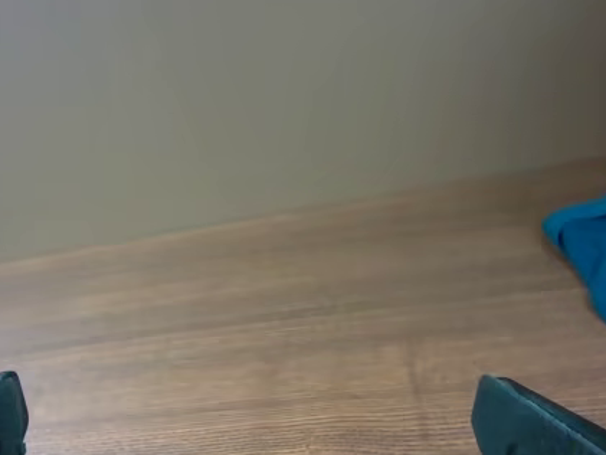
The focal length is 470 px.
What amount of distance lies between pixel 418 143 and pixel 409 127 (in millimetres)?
24

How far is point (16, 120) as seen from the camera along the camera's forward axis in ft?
1.794

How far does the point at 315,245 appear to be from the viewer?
1.758 feet

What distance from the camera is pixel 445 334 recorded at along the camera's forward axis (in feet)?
1.227

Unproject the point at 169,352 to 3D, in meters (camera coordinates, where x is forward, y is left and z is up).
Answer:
(0.407, 0.119, -0.111)

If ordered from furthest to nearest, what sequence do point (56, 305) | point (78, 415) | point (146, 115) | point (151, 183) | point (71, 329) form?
point (151, 183) > point (146, 115) > point (56, 305) > point (71, 329) > point (78, 415)

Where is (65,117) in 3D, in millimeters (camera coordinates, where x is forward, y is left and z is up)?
(548, 292, 136)

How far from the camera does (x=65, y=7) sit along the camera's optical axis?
486 mm

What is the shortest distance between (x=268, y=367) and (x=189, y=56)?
0.356m

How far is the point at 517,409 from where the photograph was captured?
0.279 ft

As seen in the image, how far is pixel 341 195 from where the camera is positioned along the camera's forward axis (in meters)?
0.618

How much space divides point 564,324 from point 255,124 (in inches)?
14.90

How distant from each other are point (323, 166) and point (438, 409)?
0.351 meters

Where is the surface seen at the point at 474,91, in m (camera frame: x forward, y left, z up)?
(0.558, -0.197, 0.158)

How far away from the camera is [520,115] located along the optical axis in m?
0.574

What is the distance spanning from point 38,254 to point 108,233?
0.116 metres

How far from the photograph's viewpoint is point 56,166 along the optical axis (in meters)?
0.581

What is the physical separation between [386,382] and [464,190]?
13.00 inches

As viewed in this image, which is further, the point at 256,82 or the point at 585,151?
the point at 585,151

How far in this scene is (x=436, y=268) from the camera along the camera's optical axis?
0.456m

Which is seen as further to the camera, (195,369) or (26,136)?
(26,136)

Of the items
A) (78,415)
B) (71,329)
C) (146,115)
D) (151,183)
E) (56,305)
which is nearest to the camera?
(78,415)

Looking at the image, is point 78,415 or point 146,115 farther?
point 146,115
